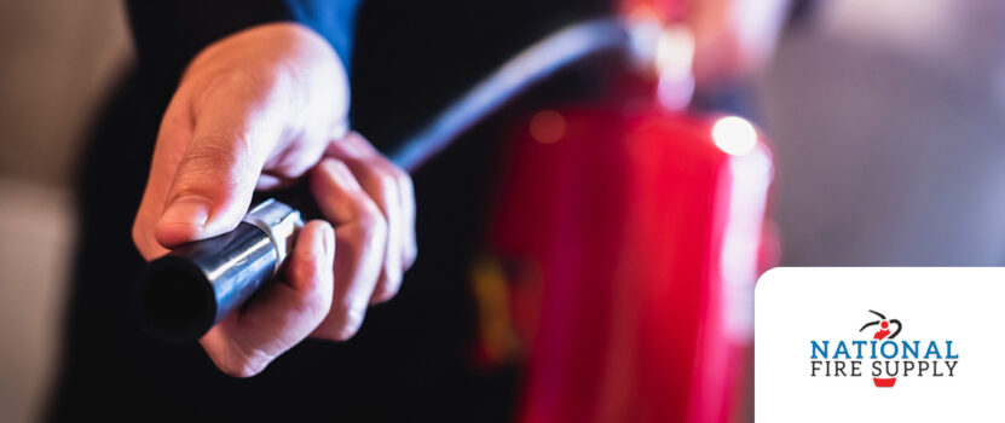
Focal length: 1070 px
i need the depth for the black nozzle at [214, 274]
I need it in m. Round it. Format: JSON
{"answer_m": 0.35}
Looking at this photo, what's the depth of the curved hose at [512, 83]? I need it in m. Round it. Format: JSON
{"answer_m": 0.67}
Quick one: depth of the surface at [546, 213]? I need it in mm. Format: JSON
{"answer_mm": 744}
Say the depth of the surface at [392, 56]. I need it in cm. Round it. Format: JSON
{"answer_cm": 72}
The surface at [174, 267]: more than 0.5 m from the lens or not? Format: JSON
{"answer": false}
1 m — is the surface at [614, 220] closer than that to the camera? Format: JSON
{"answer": true}
